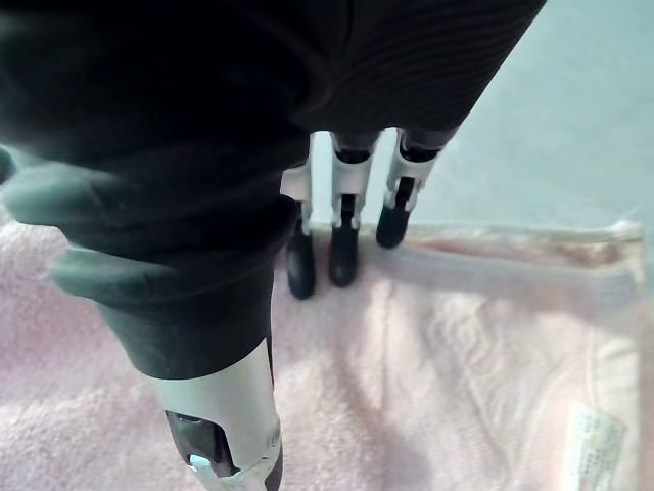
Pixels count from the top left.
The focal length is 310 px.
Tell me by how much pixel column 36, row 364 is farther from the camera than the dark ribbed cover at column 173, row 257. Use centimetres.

11.0 centimetres.

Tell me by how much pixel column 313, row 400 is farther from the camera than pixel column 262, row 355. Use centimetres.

8.6 centimetres.

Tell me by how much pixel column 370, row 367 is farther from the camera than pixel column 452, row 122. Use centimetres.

8.9 centimetres.

